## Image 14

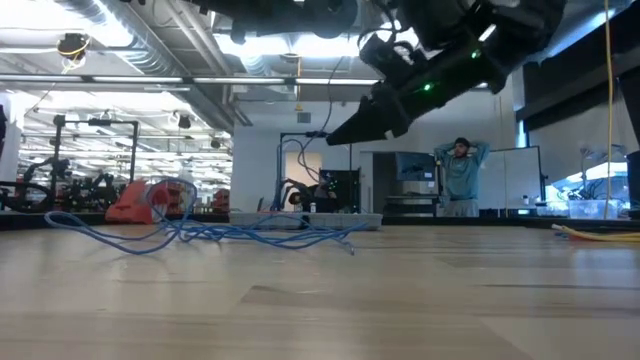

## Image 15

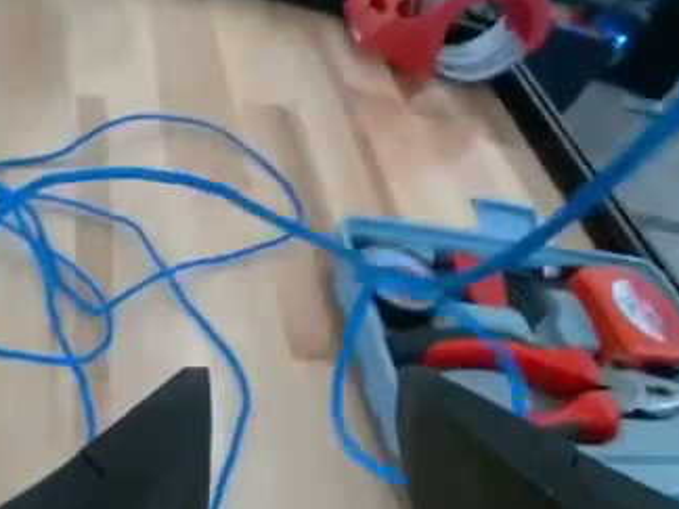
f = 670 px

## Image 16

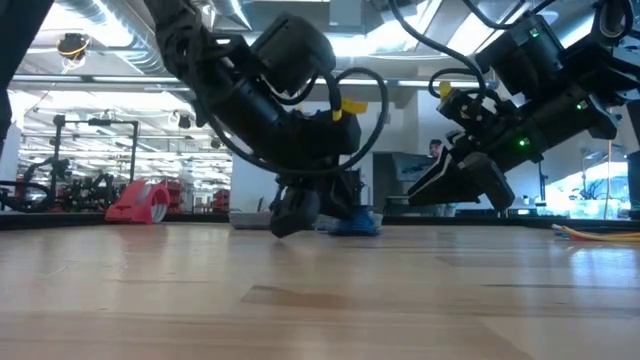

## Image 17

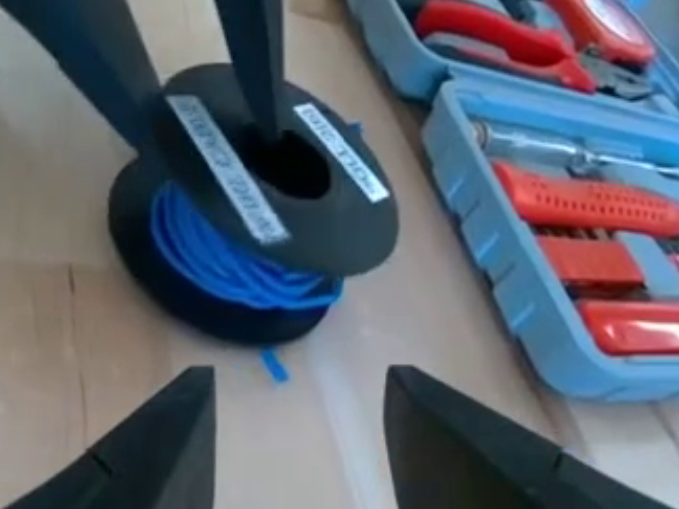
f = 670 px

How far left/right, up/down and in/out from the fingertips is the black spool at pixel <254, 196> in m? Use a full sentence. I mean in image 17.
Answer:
To land the fingertips on the black spool at pixel <254, 196>, translate the gripper 0.008 m to the left, 0.022 m up and 0.052 m forward.
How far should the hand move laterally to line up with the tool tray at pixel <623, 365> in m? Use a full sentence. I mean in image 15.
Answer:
The horizontal offset in the image from the tool tip to the tool tray at pixel <623, 365> is 0.171 m to the right.
